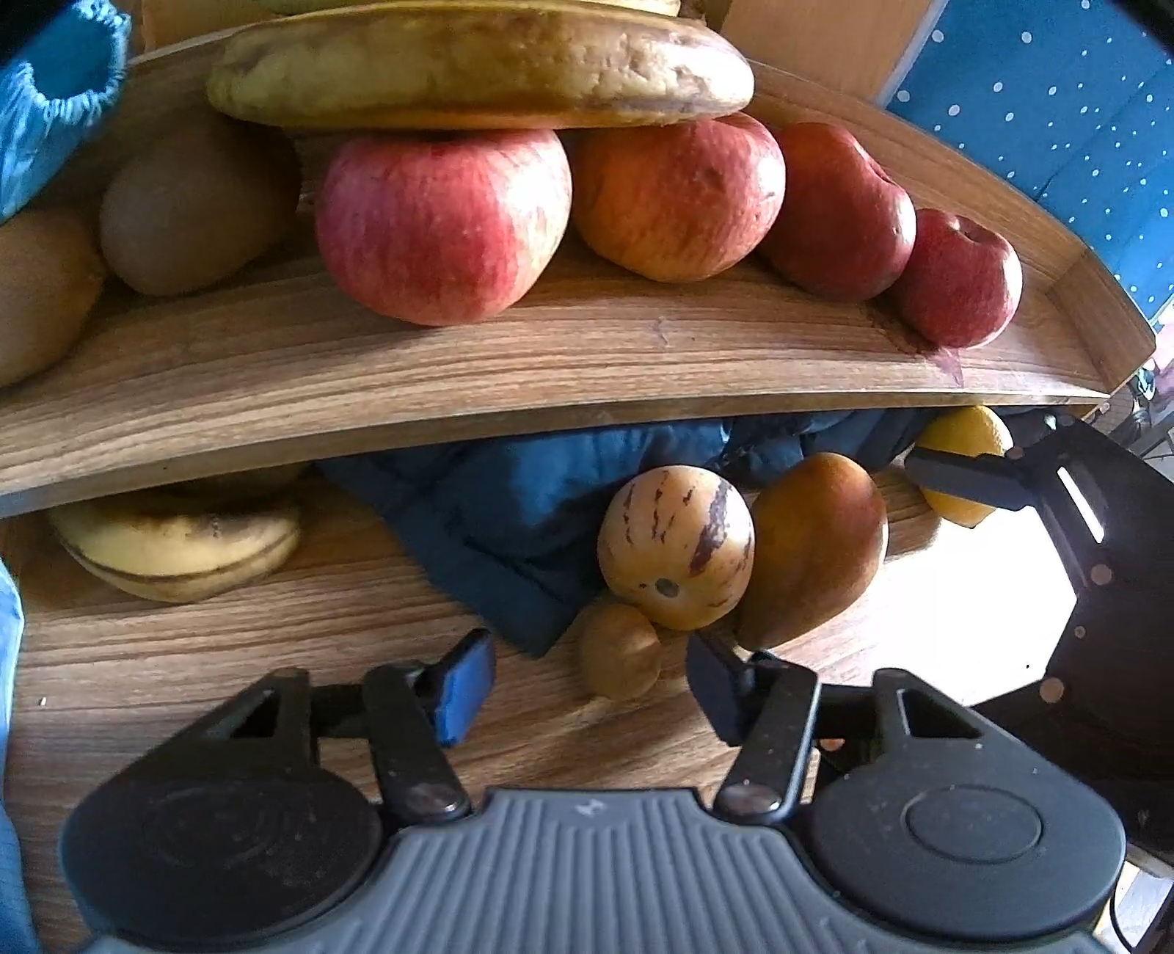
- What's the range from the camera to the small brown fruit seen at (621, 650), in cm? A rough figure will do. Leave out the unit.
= 16
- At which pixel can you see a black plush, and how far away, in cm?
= no black plush in view
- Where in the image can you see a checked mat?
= no checked mat in this image
